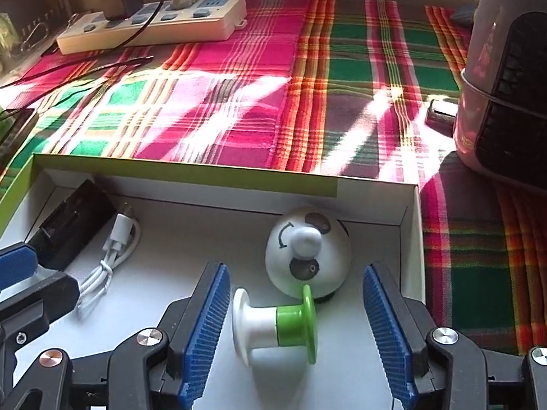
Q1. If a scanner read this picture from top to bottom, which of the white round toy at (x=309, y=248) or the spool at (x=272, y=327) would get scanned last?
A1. the spool

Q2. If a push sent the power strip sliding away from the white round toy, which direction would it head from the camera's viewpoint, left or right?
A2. left

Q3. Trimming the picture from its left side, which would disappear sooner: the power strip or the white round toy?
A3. the power strip

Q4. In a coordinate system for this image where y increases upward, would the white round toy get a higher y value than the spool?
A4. yes

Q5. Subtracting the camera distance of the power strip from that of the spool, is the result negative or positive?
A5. negative

